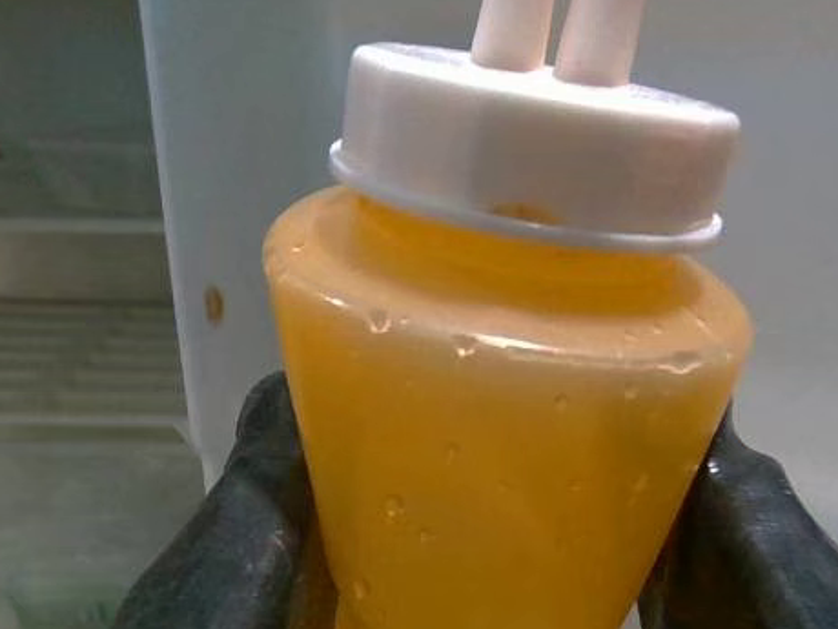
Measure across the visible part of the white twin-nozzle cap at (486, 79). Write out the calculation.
Real size: about 3.3 cm
Edge pixels: (351, 59), (736, 118)
Size in the image = sqrt((736 - 351)^2 + (118 - 59)^2) = 389 px
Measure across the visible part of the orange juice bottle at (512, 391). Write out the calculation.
Real size: about 4.0 cm
Edge pixels: (295, 405), (735, 377)
Size in the image = sqrt((735 - 295)^2 + (405 - 377)^2) = 441 px
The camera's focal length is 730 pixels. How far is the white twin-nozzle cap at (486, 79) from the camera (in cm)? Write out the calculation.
Depth = focal length * real size / size in the image = 730 * 3.3 / 389 = 6.2 cm
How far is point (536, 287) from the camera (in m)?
0.062
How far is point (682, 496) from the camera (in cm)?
7.2
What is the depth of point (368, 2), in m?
0.235
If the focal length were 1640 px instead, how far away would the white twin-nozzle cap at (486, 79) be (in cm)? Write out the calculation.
Depth = focal length * real size / size in the image = 1640 * 3.3 / 389 = 13.9 cm
